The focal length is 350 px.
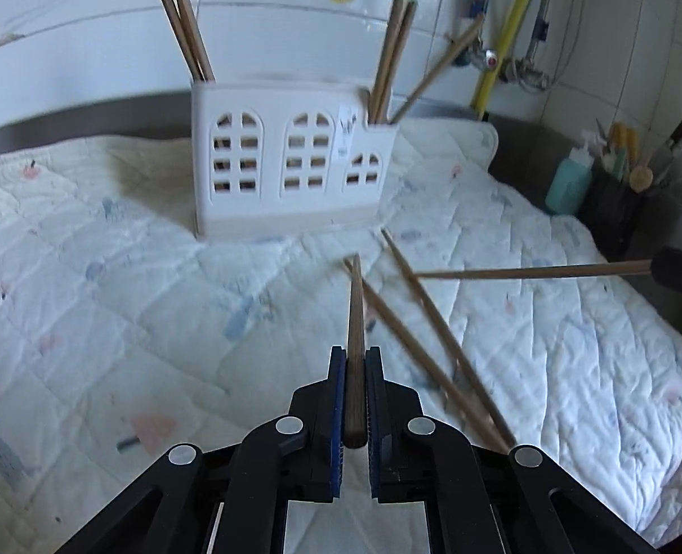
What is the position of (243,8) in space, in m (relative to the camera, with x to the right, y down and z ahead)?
(-0.120, -0.314, 0.307)

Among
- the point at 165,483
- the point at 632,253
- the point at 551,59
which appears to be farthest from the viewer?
the point at 551,59

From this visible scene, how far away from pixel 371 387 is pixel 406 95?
0.48 metres

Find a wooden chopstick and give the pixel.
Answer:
(356, 311)

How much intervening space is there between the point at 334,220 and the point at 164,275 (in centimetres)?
17.1

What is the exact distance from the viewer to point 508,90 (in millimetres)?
513

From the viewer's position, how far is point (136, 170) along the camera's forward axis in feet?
1.14

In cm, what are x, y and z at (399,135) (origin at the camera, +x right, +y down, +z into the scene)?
(8.2, -20.1, 46.0)

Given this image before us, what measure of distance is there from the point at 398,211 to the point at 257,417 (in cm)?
28.8

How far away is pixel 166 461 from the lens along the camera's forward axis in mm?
65

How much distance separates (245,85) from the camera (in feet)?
0.74

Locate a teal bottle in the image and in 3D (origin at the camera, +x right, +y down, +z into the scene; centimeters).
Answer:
(571, 182), at (38.9, -15.9, 47.6)

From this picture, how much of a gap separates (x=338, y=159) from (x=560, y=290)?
10.30 inches

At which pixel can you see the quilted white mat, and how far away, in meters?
(101, 300), 0.220 meters

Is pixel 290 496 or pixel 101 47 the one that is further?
pixel 101 47

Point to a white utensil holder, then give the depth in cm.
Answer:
(293, 159), 28.2 cm

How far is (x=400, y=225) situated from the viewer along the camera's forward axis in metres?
0.37

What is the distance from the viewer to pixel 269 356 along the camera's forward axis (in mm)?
213

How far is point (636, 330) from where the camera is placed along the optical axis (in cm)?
27.6

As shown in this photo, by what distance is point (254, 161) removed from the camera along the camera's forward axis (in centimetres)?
27.0

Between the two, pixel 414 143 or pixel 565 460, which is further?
pixel 414 143
